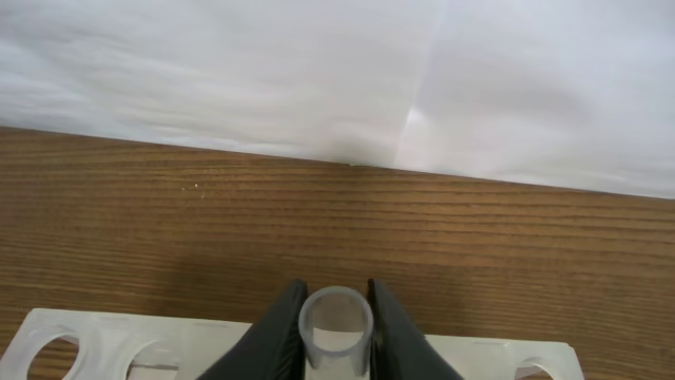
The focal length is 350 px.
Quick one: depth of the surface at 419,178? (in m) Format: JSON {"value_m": 0.274}
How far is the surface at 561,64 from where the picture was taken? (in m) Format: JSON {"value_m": 0.194}
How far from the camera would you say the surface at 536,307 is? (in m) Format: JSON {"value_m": 0.215}
